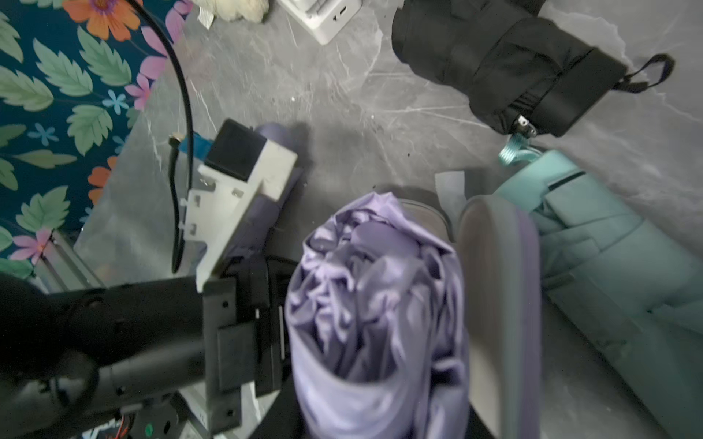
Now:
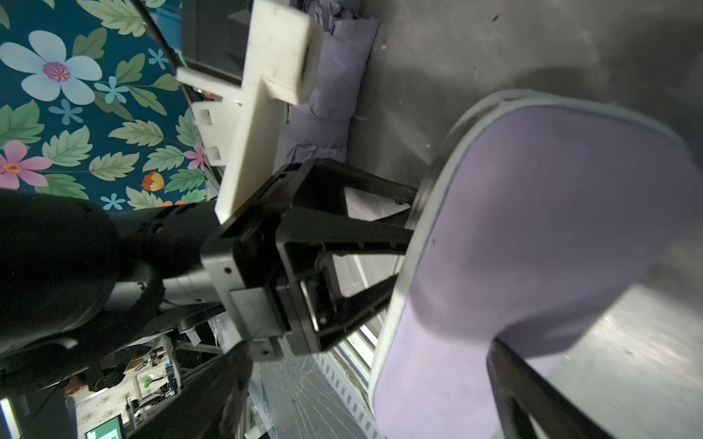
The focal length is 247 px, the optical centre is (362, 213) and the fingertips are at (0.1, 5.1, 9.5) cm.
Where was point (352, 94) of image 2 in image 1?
[275, 210]
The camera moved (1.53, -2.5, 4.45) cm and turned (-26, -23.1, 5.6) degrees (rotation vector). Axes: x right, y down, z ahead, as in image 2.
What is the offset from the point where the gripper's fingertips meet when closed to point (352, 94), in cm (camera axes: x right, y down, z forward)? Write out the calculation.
Same point in image 1: (275, 210)
Lens distortion: small
With the camera's turn undone = (275, 210) rotated by (26, 23.1, -5.6) degrees = (370, 96)
Parallax in x = 370 - 352 = 18 px
Pixels from centre = 370 - 362 = 8 px
Depth = (focal length · move right - pixels from centre · move ahead) / parallax = (247 · 1.53 - 8 · 4.45) / 18 = (377.91 - 35.6) / 18 = 342.31 / 18 = 19.0 cm
Right of the camera ≈ -0.8 cm
Down from the camera ≈ -8.6 cm
Offset = (right, down, depth) - fingertips = (-0.8, -8.6, 19.0) - (0.1, 5.1, 9.5) = (-0.9, -13.7, 9.5) cm
If I closed now, would that point be between the fingertips? no
